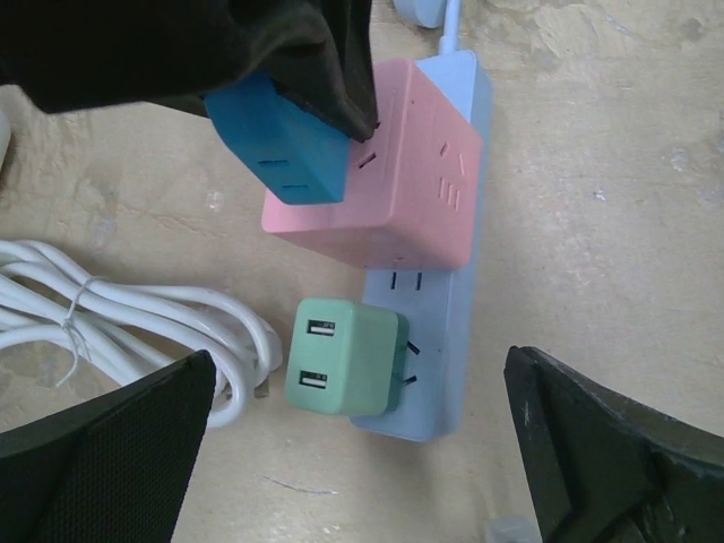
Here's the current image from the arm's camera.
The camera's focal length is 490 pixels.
<question>Say the depth of the surface at x=515, y=166. Reply in plain English.</question>
<answer>The depth of the surface at x=515, y=166 is 24.7 cm.</answer>
<question>How far back from the surface at x=629, y=364 is the surface at x=223, y=164 along the optical axis? Reply in plain English.</question>
<answer>Measured from the camera, the surface at x=223, y=164 sits behind the surface at x=629, y=364 by 4.2 cm.</answer>
<question>The surface at x=389, y=48 is how far from the camera? Reply in plain English.</question>
<answer>The camera depth at the surface at x=389, y=48 is 26.7 cm.</answer>
<question>Kindly provide the distance between the surface at x=389, y=48 and the surface at x=629, y=364. Reply in plain English.</question>
<answer>The distance from the surface at x=389, y=48 to the surface at x=629, y=364 is 20.6 cm.</answer>
<question>Camera-to-surface at x=144, y=281 range? Reply in plain English.</question>
<answer>As far as I can tell, the surface at x=144, y=281 is 25.7 cm from the camera.</answer>
<question>Tell me how far it is between the surface at x=84, y=408 and the surface at x=144, y=281. Reply in plain English.</question>
<answer>The surface at x=84, y=408 and the surface at x=144, y=281 sit about 17.0 cm from each other.</answer>
<question>Is the surface at x=250, y=290 out past 11 cm from the camera?</question>
<answer>Yes.</answer>
<question>Tell me how far into the scene the surface at x=84, y=408 sits, measured from the camera. Reply in plain English.</question>
<answer>The distance between the lens and the surface at x=84, y=408 is 9.9 cm.</answer>
